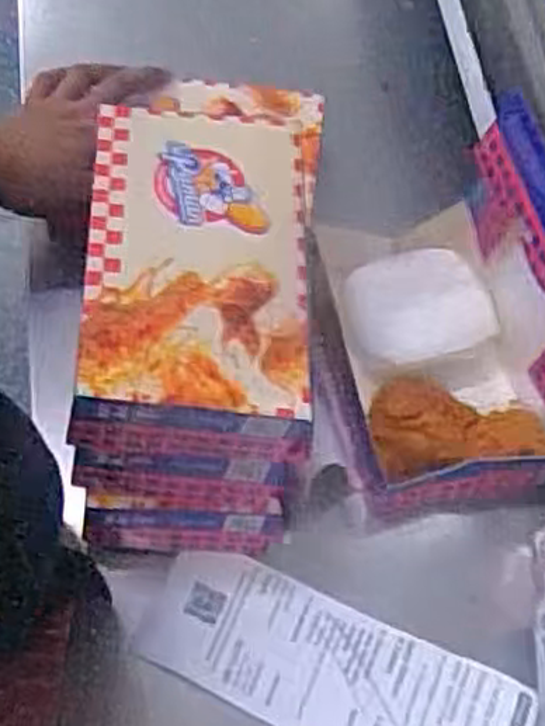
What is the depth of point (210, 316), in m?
0.485
